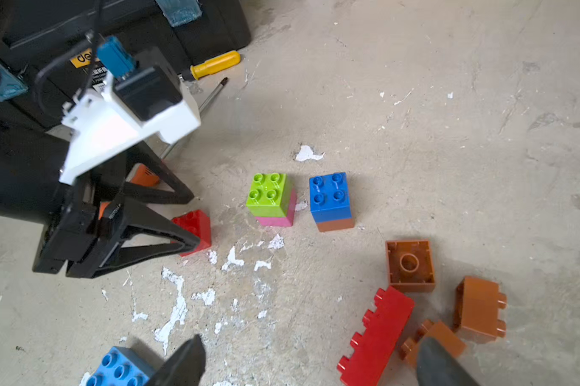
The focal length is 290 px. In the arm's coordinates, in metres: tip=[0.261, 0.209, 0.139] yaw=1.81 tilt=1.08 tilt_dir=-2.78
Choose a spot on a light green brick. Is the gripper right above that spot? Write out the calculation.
Light green brick: at (270, 190)
Where the gripper would land: (345, 376)
Gap right in the picture ≈ -0.053 m
Gap up in the picture ≈ 0.126 m
Picture right, in the arm's axes = (cos(yaw), sin(yaw)) = (cos(1.81), sin(1.81)) = (-0.237, 0.972)
Picture up, in the arm's axes = (-sin(yaw), cos(yaw)) = (-0.972, -0.237)
Move = gap right × picture right + gap up × picture up = -0.053 × (-0.237, 0.972) + 0.126 × (-0.972, -0.237) = (-0.110, -0.081) m
Target = tip + move = (0.261, 0.209) + (-0.110, -0.081) = (0.151, 0.128) m
Length of the move = √((-0.110)² + (-0.081)²) = 0.137 m
Lined up (within 0.02 m)? 0.137 ≥ 0.02, so no
